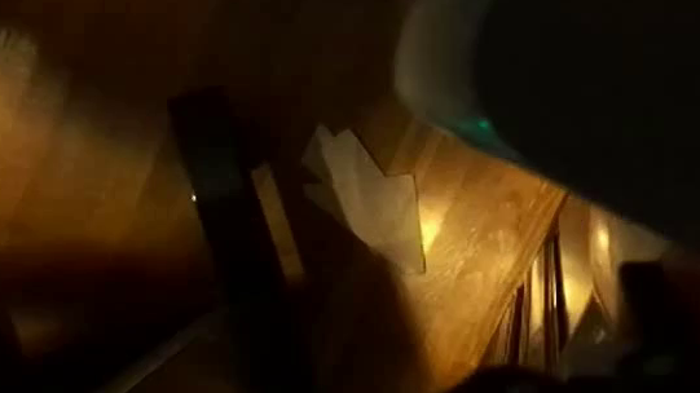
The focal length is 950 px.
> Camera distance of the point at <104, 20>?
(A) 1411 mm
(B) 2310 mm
A
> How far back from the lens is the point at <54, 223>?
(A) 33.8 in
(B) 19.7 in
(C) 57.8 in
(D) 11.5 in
C
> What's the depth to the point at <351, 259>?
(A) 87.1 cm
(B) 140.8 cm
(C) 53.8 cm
B
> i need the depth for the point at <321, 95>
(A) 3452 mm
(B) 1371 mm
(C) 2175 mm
B
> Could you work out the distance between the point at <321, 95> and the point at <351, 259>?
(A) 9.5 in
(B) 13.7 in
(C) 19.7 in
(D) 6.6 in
A
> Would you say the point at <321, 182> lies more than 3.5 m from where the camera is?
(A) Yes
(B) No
B
